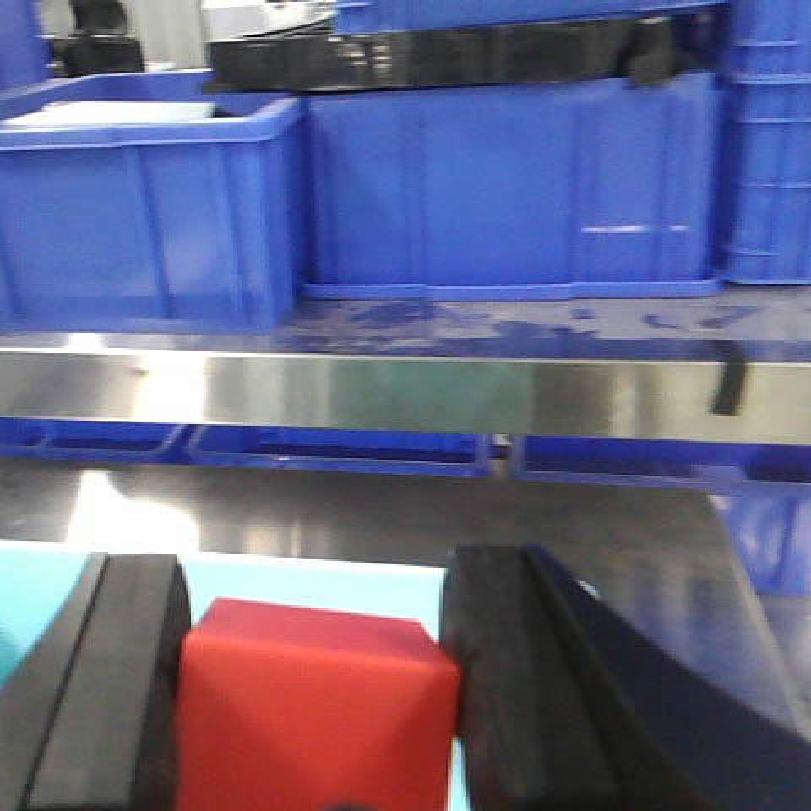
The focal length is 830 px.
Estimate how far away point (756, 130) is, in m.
0.661
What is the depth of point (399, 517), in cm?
58.9
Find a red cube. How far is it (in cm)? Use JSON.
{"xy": [313, 710], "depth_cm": 10.3}
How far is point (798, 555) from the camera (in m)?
1.077
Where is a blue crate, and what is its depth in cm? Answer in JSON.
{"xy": [568, 190], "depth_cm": 69.3}
